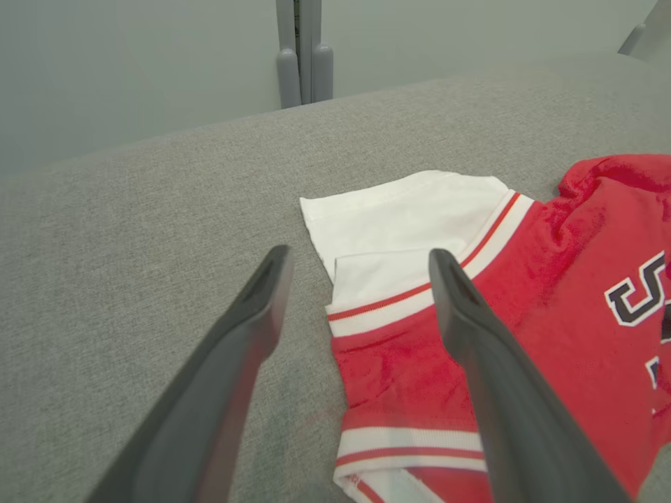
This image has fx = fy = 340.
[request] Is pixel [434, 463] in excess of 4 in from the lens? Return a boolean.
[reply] true
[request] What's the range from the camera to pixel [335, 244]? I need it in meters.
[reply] 0.214 m
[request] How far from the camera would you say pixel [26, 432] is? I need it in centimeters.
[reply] 15.7 cm
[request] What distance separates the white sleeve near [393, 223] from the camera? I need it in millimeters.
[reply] 220 mm
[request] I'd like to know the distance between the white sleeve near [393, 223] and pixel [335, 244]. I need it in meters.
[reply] 0.040 m
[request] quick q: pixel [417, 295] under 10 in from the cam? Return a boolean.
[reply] true
